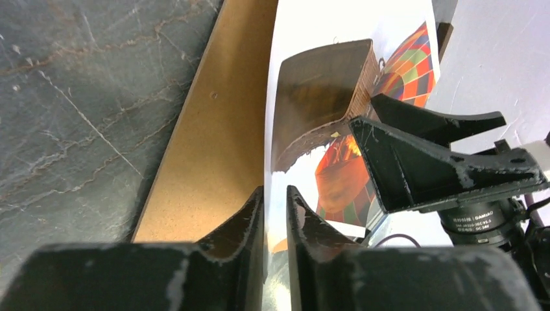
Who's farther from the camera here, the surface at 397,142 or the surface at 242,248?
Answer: the surface at 397,142
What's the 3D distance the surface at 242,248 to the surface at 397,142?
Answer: 17.4 cm
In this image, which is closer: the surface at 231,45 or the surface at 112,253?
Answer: the surface at 112,253
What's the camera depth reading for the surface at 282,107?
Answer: 19.4 cm
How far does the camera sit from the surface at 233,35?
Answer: 14.4 cm
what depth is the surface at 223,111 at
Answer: 15.8 cm
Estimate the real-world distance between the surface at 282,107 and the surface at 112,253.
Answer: 16.9 cm
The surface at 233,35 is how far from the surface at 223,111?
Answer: 4.0 cm
